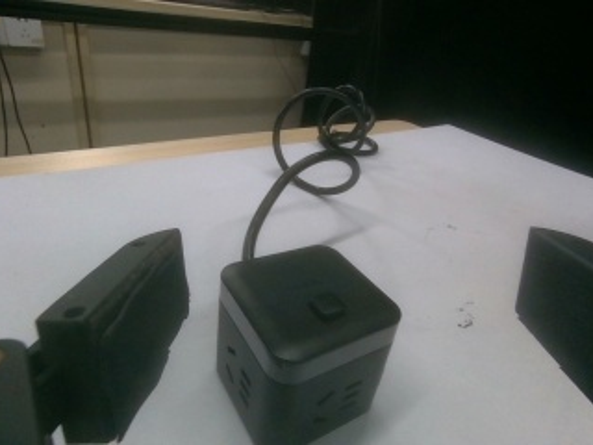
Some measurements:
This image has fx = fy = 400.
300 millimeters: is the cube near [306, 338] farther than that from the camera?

no

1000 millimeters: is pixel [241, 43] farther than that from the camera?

yes

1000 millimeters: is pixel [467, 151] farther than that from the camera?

no

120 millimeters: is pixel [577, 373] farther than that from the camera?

no

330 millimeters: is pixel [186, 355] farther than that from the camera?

no

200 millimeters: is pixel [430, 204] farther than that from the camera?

yes

